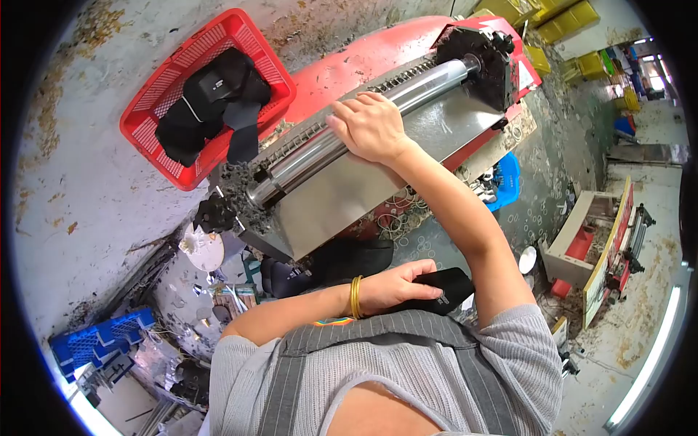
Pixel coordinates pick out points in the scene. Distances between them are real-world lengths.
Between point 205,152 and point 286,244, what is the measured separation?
0.40 metres

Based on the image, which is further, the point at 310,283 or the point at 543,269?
the point at 543,269

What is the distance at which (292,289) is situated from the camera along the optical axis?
0.53m

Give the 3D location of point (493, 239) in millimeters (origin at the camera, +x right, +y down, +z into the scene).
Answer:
(184, 35, 257)

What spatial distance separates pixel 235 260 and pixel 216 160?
39.53 inches

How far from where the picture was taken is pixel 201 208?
0.672 feet

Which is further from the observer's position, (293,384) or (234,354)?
(234,354)

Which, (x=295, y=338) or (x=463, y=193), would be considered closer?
(x=295, y=338)

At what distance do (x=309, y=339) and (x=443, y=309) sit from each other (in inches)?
7.24

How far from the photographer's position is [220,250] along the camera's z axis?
0.93 metres

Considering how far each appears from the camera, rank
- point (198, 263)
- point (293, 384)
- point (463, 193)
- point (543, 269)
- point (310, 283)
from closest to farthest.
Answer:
1. point (293, 384)
2. point (463, 193)
3. point (310, 283)
4. point (198, 263)
5. point (543, 269)

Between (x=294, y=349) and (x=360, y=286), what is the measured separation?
112 mm

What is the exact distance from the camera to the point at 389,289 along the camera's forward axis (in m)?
0.25

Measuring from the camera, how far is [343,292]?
26.9 cm

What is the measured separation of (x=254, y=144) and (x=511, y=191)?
138.9cm

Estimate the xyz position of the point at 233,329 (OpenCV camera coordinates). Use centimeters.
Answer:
(-17.7, 16.8, 25.5)

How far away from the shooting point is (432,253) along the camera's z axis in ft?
4.43

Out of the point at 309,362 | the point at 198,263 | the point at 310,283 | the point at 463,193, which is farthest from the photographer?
the point at 198,263

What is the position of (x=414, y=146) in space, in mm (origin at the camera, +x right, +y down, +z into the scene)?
(82, -94, 300)

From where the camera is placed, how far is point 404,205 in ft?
1.84

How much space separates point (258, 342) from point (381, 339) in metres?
0.17

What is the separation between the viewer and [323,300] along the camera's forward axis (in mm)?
268

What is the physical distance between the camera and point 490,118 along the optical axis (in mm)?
360
